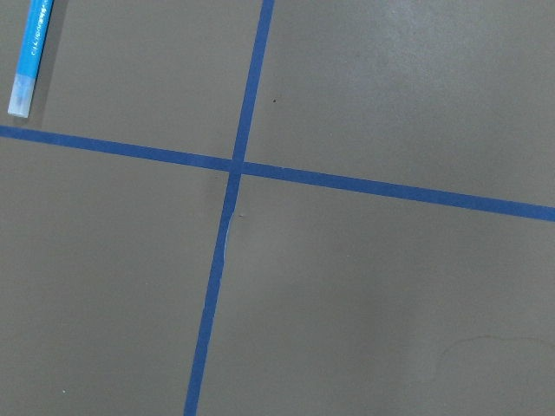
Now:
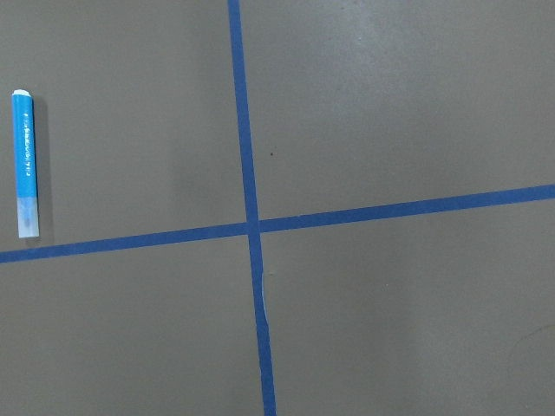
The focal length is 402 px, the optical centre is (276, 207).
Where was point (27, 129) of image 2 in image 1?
[44, 9]
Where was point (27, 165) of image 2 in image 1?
[34, 44]
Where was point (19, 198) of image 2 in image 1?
[18, 75]
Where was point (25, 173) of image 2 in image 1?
[30, 52]
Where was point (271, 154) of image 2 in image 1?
[274, 101]
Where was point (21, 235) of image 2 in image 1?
[10, 111]
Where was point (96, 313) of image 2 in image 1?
[63, 207]
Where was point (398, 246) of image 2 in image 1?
[369, 222]
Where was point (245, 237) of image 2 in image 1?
[226, 173]
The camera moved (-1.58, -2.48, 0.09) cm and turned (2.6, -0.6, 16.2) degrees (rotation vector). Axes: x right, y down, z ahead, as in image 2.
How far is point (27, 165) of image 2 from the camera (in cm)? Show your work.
Match in image 1: (34, 44)
Lens distortion: small
Corrected for the turn = (34, 44) rotated by (-2.6, 0.6, -16.2) degrees = (10, 137)
Shift in y = 137 - 165 = -28 px
Pixels from centre = 137 - 207 = -70 px
Depth = (focal length * move down - pixels from centre * move ahead) / shift = (402 * (-2.48) - (-70) * 0.09) / (-28) = (-996.96 - (-6.3)) / (-28) = -990.66 / (-28) = 35.4 cm
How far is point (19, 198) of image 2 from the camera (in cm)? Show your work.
Match in image 1: (18, 75)
Lens distortion: small
Corrected for the turn = (18, 75) rotated by (-2.6, 0.6, -16.2) degrees = (3, 170)
Shift in y = 170 - 198 = -28 px
Pixels from centre = 170 - 207 = -37 px
Depth = (focal length * move down - pixels from centre * move ahead) / shift = (402 * (-2.48) - (-37) * 0.09) / (-28) = (-996.96 - (-3.33)) / (-28) = -993.63 / (-28) = 35.5 cm
